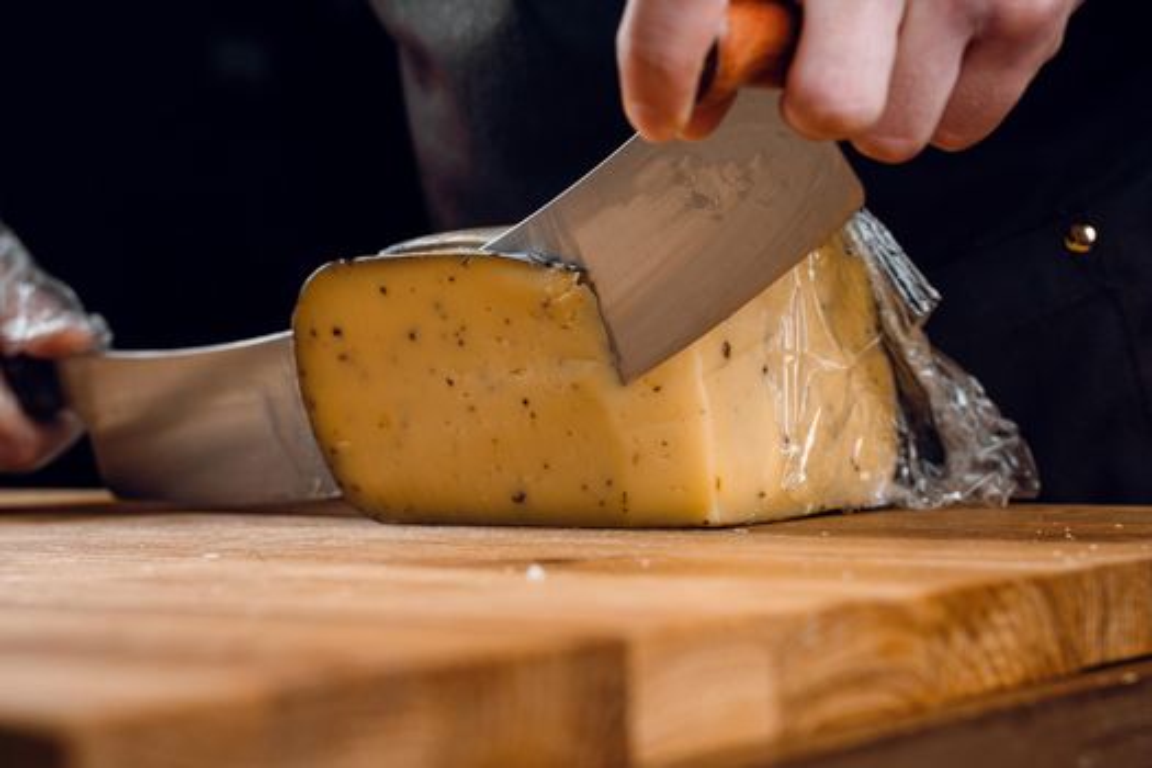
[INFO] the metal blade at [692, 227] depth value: 0.556 m
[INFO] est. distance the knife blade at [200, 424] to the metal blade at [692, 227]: 0.170 m
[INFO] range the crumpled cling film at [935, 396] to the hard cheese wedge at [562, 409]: 0.095 m
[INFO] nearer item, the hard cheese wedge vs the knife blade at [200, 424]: the hard cheese wedge
